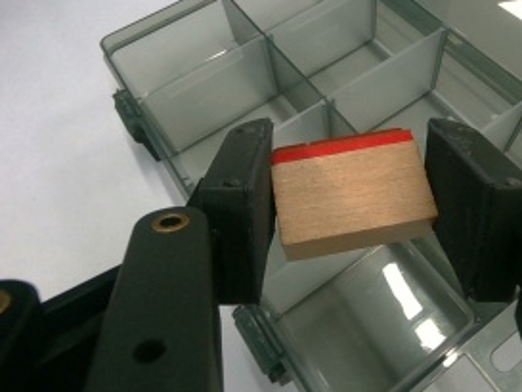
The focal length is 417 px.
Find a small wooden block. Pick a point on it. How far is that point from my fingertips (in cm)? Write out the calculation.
Where the fingertips would meet: at (353, 186), depth ~ 11.2 cm
Small wooden block: at (352, 196), depth ~ 8.8 cm
Ahead = object depth - fingertip depth = 8.8 - 11.2 = -2.4 cm
Right of the fingertips ~ -0.2 cm
Down from the fingertips ~ 0.1 cm
Straight-line distance = sqrt(ahead**2 + right**2 + down**2) = sqrt((-2.4)**2 + (-0.2)**2 + 0.1**2) = 2.4 cm
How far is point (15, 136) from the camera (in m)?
0.224
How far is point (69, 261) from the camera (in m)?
0.185
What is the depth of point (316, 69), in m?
0.227
